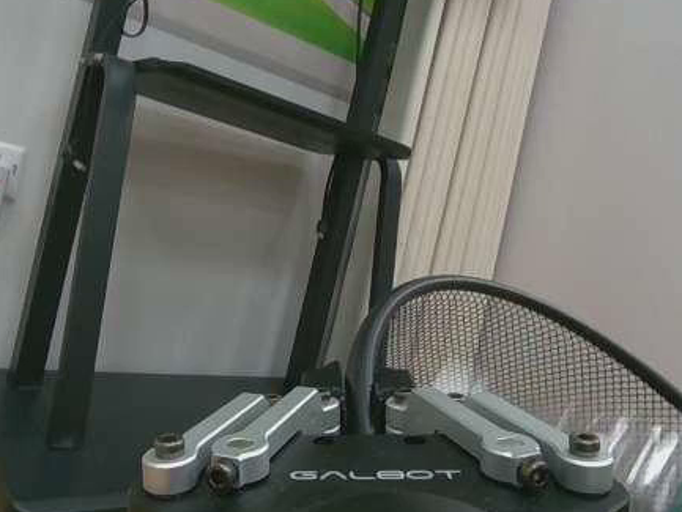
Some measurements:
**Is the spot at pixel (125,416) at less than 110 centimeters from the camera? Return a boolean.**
true

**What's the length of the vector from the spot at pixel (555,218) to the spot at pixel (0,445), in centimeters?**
around 116.7 centimeters

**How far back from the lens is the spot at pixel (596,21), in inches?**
around 55.2 inches

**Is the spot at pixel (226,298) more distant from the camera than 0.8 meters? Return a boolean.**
true

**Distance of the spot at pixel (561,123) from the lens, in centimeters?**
around 143.2 centimeters

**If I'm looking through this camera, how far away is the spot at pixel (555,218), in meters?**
around 1.417 meters

